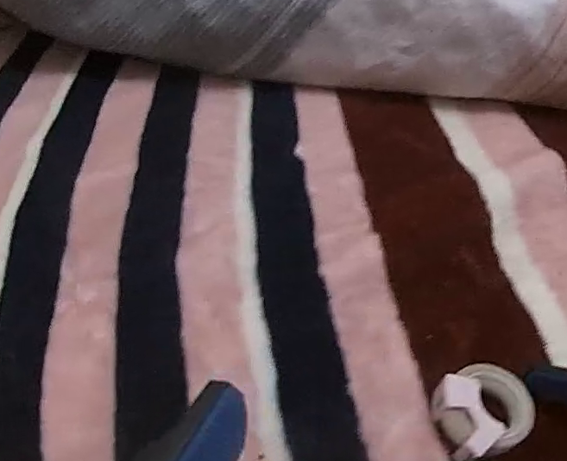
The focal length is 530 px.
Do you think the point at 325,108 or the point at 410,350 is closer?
the point at 410,350

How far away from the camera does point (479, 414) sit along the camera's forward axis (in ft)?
0.646

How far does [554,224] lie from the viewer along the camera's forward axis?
30.3 cm

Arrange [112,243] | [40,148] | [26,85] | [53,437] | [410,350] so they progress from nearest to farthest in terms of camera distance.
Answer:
1. [53,437]
2. [410,350]
3. [112,243]
4. [40,148]
5. [26,85]

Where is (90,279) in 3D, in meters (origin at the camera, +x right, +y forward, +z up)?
(-0.097, 0.250, -0.023)

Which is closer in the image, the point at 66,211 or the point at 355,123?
the point at 66,211

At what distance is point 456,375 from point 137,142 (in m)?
0.232

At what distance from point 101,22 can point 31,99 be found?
0.242 feet

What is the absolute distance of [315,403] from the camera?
0.213 meters

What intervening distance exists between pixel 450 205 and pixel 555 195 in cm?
8.6

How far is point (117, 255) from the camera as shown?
0.854 feet

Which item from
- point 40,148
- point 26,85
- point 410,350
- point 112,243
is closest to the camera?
point 410,350

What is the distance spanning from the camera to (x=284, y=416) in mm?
208

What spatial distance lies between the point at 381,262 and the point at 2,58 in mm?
351

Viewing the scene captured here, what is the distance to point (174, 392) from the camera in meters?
0.212

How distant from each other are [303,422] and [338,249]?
9.7 centimetres

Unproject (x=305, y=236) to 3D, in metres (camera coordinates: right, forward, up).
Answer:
(0.012, 0.278, -0.003)

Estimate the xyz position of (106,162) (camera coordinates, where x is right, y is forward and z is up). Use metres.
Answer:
(-0.109, 0.307, 0.040)

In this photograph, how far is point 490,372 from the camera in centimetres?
21.7

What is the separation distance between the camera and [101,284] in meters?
0.249

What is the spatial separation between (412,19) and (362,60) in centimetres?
4.8

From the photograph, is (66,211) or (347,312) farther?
(66,211)

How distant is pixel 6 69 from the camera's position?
0.370 metres
